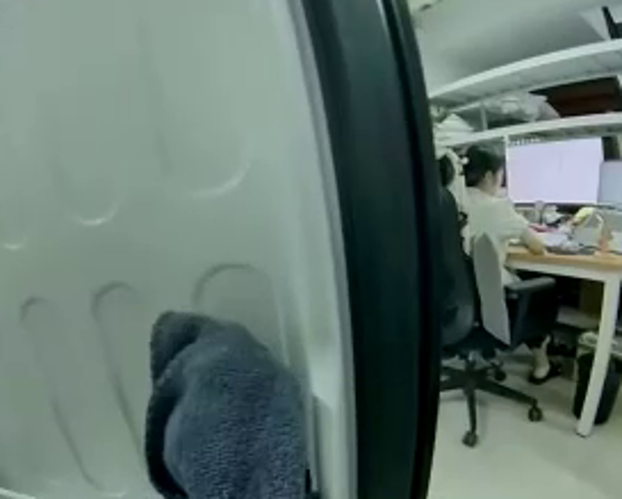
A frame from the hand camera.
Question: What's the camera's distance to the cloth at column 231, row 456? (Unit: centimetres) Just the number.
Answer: 7.8

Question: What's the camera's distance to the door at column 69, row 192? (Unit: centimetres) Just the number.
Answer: 14.8

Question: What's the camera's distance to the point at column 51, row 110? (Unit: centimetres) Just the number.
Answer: 14.2

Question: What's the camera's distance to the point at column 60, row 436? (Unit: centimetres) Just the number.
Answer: 17.0

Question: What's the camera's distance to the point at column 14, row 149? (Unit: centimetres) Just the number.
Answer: 14.6

